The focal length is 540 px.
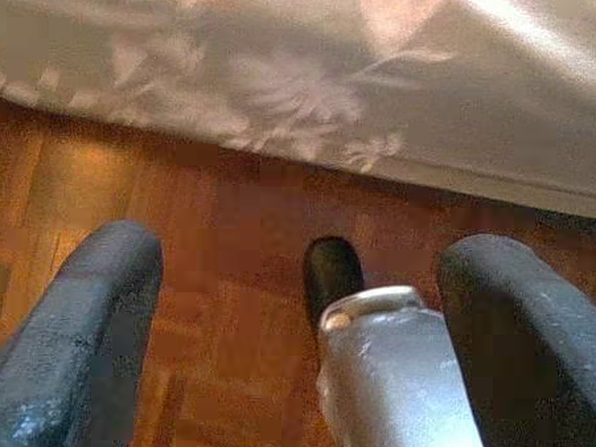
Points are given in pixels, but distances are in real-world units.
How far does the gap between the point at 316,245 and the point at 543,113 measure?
37.4 centimetres

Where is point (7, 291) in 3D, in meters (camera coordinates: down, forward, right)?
(0.088, 0.658, -0.377)

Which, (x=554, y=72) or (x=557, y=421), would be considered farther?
(x=554, y=72)

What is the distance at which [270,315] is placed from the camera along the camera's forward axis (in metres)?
0.669

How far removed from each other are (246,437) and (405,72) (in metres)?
0.526

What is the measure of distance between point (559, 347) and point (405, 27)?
0.239m

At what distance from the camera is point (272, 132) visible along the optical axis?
0.452 meters

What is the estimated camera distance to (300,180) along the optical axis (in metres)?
0.665

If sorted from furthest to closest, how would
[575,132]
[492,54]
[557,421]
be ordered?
1. [575,132]
2. [492,54]
3. [557,421]

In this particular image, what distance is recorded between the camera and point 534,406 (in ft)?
0.241

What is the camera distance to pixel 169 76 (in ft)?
1.274

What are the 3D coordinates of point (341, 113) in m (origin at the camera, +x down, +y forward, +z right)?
(-0.079, 0.384, 0.030)

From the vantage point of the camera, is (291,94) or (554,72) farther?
(291,94)

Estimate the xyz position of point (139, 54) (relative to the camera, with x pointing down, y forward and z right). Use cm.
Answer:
(-11.7, 36.2, -11.1)

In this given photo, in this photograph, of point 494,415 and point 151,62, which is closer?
point 494,415

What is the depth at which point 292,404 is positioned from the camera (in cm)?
67.1

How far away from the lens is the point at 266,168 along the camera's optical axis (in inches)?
26.11

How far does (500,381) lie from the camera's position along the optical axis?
84 millimetres

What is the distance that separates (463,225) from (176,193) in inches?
14.17

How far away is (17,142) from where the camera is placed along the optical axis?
654 millimetres

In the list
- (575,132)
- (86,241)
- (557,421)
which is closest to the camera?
(557,421)

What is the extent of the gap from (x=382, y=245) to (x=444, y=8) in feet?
1.417

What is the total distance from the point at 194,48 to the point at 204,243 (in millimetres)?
359
